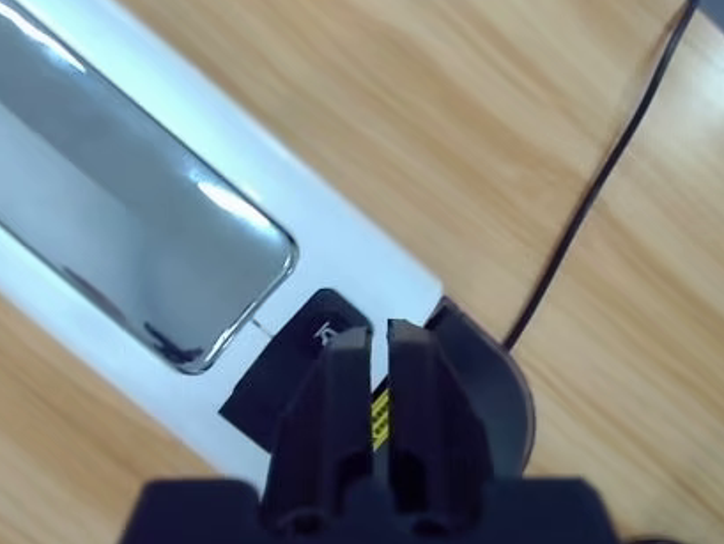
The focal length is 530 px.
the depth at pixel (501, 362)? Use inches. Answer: 7.8 inches
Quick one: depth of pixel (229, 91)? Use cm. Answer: 38.3 centimeters
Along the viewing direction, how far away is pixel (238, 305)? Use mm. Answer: 146 millimeters
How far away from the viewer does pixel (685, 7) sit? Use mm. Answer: 403 millimeters
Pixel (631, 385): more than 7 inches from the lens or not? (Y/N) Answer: Y
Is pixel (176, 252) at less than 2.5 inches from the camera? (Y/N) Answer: N
